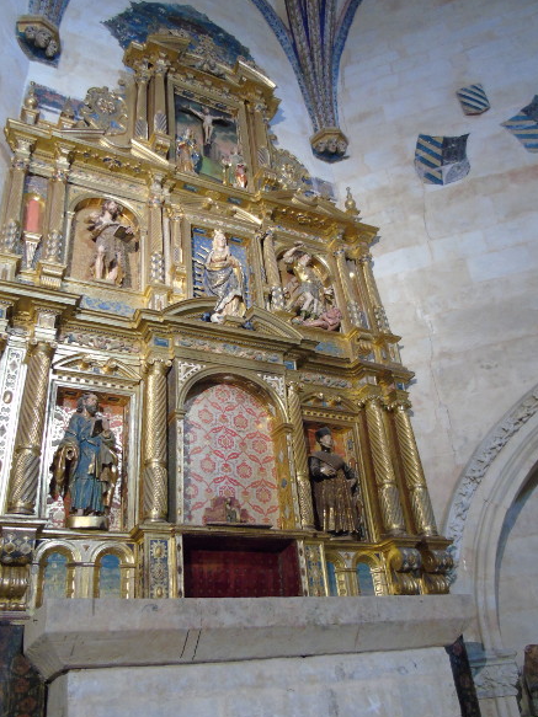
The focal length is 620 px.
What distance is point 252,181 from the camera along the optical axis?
989 centimetres

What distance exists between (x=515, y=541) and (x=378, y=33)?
1005cm

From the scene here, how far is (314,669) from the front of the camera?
8.34 ft

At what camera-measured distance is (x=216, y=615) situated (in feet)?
7.93

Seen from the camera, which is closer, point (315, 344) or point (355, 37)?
point (315, 344)

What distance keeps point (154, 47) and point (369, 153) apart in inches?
160

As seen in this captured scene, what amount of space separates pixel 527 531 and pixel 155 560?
4858mm

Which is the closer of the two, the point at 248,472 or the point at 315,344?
the point at 248,472

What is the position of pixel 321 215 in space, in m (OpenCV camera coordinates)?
(0.83, -2.24, 9.77)

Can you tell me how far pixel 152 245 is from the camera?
26.6 feet

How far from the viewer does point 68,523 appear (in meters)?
5.79

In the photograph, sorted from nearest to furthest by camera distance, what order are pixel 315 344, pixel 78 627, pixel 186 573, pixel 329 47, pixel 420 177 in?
1. pixel 78 627
2. pixel 186 573
3. pixel 315 344
4. pixel 420 177
5. pixel 329 47

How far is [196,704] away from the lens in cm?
232

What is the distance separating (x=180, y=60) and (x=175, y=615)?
10355mm

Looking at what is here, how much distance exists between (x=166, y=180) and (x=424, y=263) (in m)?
4.03

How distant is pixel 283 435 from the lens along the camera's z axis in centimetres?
719

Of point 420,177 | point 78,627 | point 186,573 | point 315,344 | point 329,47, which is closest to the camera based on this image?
point 78,627

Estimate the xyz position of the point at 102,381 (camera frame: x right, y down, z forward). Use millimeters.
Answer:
(-1835, 258, 6814)

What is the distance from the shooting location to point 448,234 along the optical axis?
962cm

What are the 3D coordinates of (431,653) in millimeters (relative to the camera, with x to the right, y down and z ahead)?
(726, 1321, 2768)

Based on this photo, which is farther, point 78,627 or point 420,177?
point 420,177

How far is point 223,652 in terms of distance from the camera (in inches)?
95.8

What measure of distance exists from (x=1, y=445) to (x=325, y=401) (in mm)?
3959
